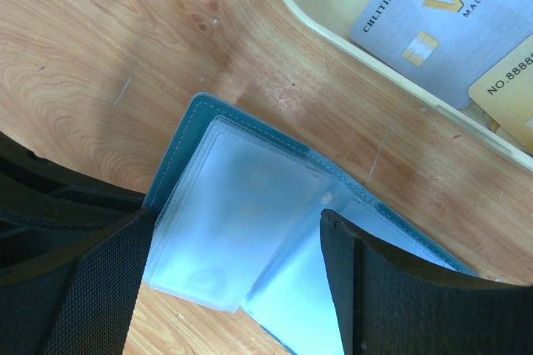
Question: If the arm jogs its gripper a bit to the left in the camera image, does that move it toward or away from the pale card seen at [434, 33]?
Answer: away from

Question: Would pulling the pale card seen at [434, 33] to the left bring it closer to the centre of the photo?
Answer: yes

